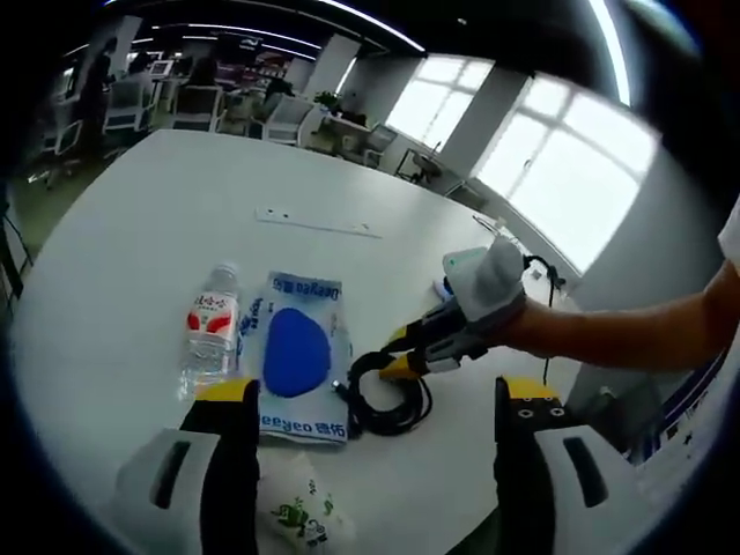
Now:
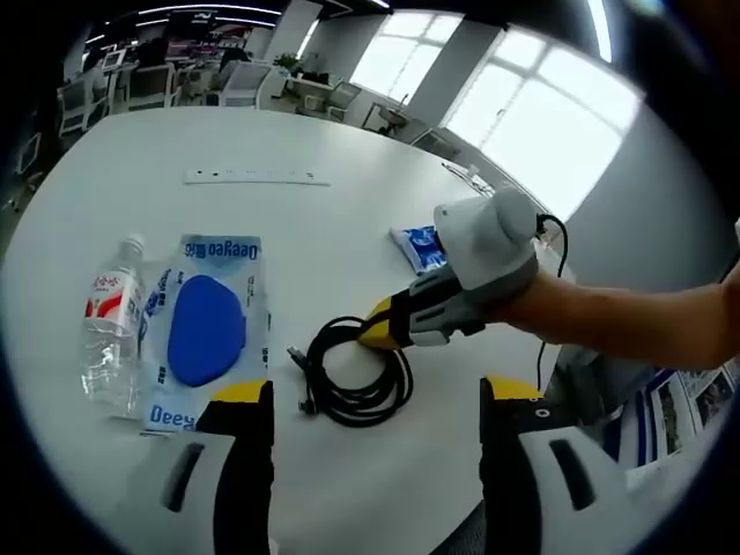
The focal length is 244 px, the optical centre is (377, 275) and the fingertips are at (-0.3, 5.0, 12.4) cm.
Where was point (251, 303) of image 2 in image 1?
[335, 335]
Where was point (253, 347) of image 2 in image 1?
[338, 369]
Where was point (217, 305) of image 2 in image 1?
[305, 334]
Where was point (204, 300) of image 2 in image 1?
[293, 328]
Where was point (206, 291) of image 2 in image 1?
[295, 322]
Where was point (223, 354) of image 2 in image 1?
[311, 373]
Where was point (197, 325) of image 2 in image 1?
[290, 348]
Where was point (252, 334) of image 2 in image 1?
[336, 360]
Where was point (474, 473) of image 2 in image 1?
[487, 475]
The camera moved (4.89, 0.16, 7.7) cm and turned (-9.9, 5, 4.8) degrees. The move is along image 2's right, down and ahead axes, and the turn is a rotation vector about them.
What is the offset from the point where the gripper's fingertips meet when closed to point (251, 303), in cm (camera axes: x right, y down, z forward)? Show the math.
Match in image 1: (335, 335)
Lens distortion: too large to triangulate
Depth by eye ≈ 21.7 cm
Right of the camera ≈ -12.4 cm
Down from the camera ≈ 2.8 cm
From the fingertips = (right, down, depth) − fingertips = (-12.4, 2.8, 21.7) − (-0.3, 5.0, 12.4) = (-12.1, -2.2, 9.3) cm
If I closed now, would that point be between the fingertips? no
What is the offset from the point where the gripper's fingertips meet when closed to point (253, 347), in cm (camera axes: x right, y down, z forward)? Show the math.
Match in image 1: (338, 369)
Lens distortion: too large to triangulate
Depth by eye ≈ 18.9 cm
Right of the camera ≈ -10.9 cm
Down from the camera ≈ 6.4 cm
From the fingertips = (right, down, depth) − fingertips = (-10.9, 6.4, 18.9) − (-0.3, 5.0, 12.4) = (-10.6, 1.4, 6.5) cm
If I closed now, would that point be between the fingertips? no
